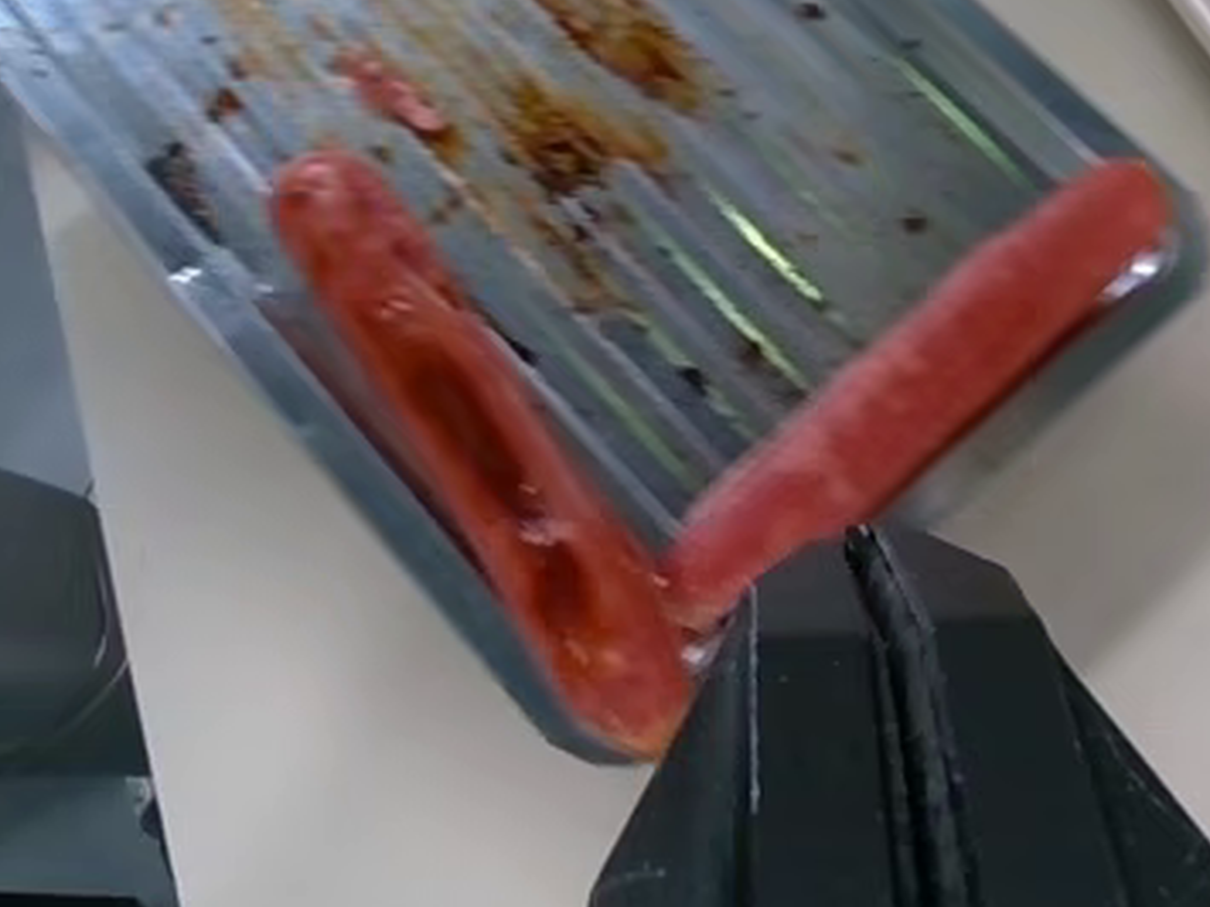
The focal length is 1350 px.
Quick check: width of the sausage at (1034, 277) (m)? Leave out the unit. 0.019
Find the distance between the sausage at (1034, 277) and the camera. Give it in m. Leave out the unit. 0.211
